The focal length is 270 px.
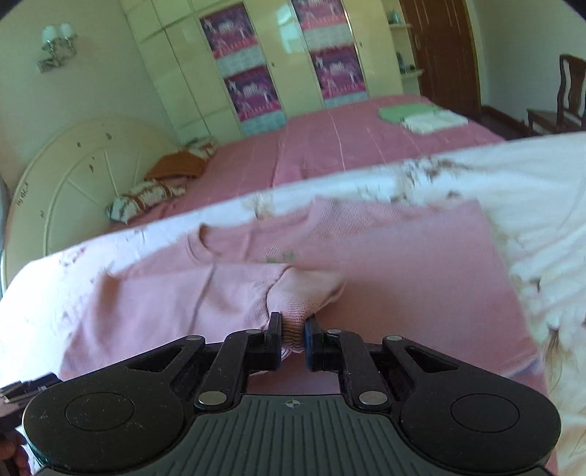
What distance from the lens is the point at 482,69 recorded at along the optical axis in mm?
2011

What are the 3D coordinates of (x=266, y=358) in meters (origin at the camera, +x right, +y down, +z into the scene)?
(-0.010, 0.037, 0.093)

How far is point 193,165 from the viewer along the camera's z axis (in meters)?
1.59

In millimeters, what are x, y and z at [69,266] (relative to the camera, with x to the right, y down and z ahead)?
(-511, 27, 471)

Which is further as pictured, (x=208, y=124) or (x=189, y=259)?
(x=208, y=124)

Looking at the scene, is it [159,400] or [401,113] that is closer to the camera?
[159,400]

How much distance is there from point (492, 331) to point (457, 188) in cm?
20.2

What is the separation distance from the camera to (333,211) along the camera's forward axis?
0.33 metres

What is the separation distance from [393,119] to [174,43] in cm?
193.2

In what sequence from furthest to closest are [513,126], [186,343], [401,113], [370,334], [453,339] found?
[513,126]
[401,113]
[370,334]
[453,339]
[186,343]

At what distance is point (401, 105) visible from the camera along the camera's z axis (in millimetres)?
1372

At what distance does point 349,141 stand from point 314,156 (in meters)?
0.18

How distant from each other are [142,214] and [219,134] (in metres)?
1.38

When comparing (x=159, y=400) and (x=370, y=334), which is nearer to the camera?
(x=159, y=400)

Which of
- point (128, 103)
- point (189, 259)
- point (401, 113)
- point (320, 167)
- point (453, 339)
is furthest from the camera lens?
point (128, 103)

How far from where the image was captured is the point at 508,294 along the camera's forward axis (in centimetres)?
17.3

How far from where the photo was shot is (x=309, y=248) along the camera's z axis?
29.4cm

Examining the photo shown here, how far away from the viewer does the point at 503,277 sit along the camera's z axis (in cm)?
18.6

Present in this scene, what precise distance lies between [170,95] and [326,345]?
8.621 ft

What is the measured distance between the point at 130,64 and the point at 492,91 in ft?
11.95

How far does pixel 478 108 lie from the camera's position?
234.3cm

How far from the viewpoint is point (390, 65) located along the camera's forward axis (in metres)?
1.85

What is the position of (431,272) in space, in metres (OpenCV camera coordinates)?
(0.120, 0.016, 0.219)
